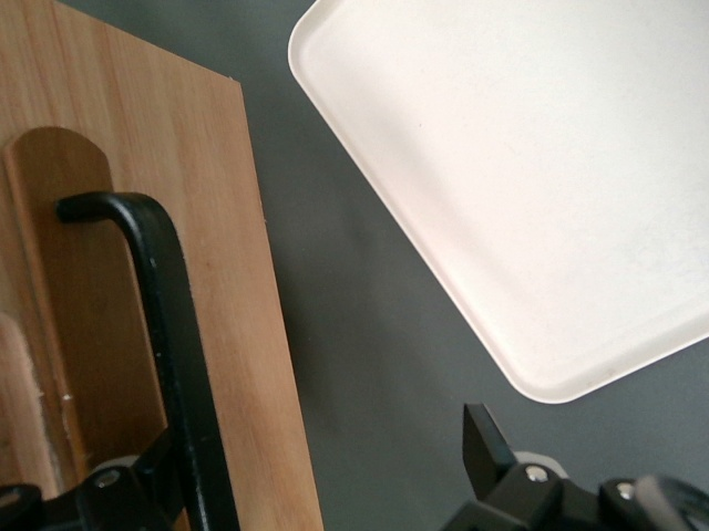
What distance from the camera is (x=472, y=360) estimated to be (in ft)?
1.19

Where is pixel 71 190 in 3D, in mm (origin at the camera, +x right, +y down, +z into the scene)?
(-90, -24, 133)

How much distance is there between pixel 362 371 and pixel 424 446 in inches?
3.52

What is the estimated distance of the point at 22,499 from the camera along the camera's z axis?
8.9 cm

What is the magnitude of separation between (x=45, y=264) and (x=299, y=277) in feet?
0.97

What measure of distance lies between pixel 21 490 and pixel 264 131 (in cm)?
35.8

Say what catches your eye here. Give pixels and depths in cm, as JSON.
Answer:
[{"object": "handle", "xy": [166, 299], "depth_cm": 11.2}]

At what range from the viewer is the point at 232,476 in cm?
17.1

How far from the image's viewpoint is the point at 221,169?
0.683ft

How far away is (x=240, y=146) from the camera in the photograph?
227mm

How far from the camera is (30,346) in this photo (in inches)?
4.61

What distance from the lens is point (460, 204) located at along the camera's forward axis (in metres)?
0.35

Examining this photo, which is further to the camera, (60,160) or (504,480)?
(60,160)

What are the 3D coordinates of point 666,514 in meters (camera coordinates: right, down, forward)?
(0.059, 0.048, 0.081)

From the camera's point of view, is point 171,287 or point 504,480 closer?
point 504,480

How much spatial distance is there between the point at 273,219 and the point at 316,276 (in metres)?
0.07

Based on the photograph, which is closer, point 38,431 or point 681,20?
point 38,431

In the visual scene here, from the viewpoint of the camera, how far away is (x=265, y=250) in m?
0.23
